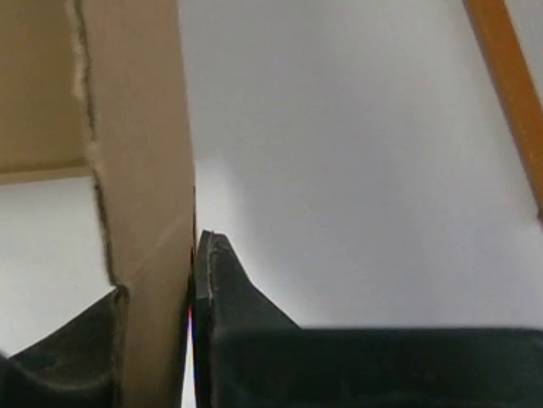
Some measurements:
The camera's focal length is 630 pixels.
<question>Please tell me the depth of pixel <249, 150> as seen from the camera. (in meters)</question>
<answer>0.362</answer>
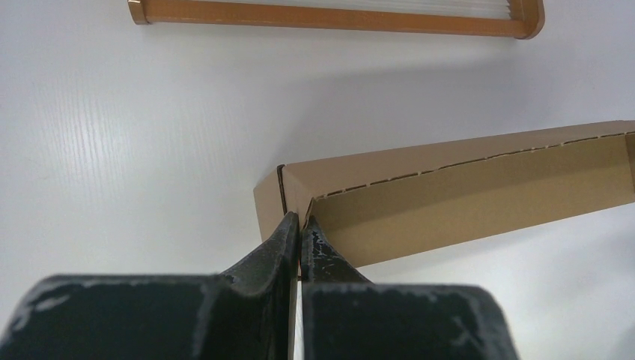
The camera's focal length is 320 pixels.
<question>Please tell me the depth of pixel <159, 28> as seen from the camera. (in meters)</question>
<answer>0.325</answer>
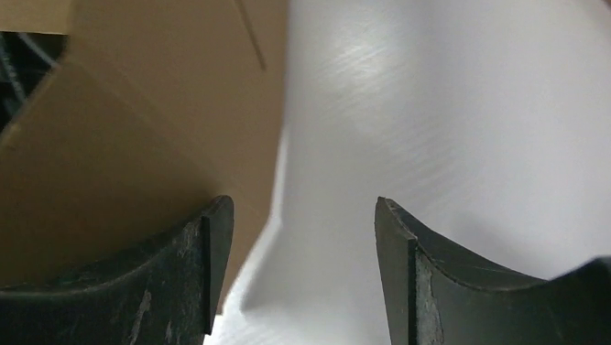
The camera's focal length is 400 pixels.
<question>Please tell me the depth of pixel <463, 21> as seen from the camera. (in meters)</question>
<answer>0.252</answer>
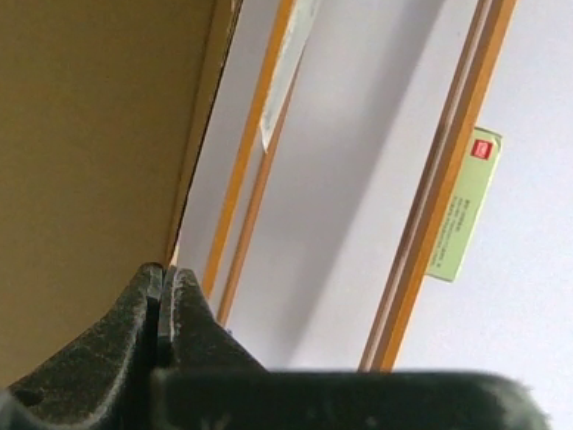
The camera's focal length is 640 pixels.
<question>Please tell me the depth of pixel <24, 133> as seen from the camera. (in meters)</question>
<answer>0.193</answer>
